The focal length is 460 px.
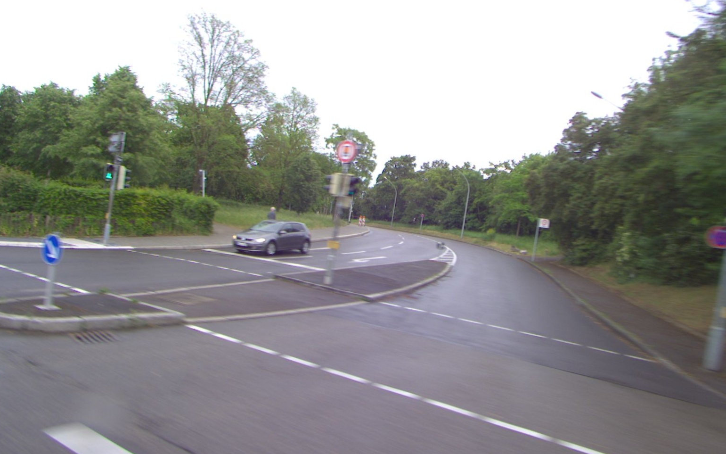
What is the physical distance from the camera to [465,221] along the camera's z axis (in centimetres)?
6424

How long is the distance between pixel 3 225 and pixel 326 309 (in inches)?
627

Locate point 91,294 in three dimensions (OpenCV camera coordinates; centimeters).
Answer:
(-520, 125, 902)

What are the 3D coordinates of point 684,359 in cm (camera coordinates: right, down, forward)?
(645, 256, 899)

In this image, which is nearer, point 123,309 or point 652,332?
point 123,309

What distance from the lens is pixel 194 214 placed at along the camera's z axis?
77.4 feet

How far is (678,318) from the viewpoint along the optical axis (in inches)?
537

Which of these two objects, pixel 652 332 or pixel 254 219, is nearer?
pixel 652 332

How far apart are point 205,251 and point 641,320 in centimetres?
1630

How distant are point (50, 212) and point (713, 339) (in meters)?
22.9

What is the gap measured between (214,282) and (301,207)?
87.8 ft

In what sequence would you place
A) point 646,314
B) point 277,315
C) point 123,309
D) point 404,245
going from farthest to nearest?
point 404,245
point 646,314
point 277,315
point 123,309

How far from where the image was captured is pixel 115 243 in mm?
18866

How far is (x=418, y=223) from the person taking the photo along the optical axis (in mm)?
75049

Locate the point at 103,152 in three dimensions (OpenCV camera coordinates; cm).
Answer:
(-1209, -328, 2229)

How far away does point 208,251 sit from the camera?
66.6 feet

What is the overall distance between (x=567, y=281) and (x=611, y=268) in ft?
13.1

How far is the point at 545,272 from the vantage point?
25684 mm

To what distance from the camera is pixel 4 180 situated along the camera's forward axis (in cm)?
1893

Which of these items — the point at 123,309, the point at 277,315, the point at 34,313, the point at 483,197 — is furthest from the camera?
the point at 483,197

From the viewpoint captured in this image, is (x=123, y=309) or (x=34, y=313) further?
(x=123, y=309)

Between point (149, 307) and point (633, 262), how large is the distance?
22.3 meters

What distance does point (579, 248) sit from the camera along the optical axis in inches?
1163
